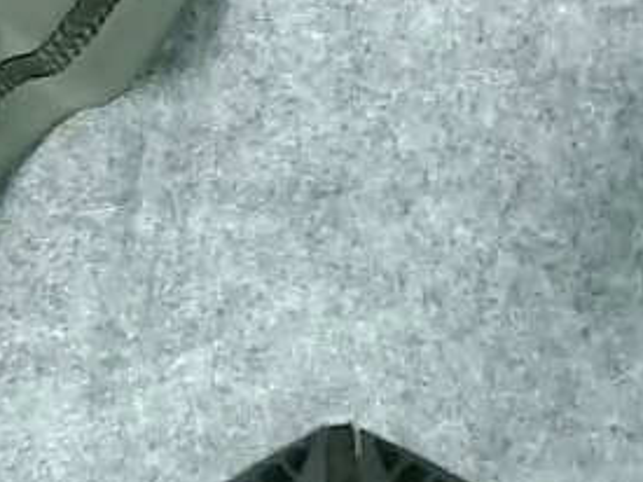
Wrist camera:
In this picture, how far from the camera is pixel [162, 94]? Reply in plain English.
234 millimetres.
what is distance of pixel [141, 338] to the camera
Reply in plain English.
Roughly 233 millimetres.
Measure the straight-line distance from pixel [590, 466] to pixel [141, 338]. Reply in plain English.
100 millimetres or so.
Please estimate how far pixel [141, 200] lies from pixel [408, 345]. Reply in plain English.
Estimated: 66 millimetres.
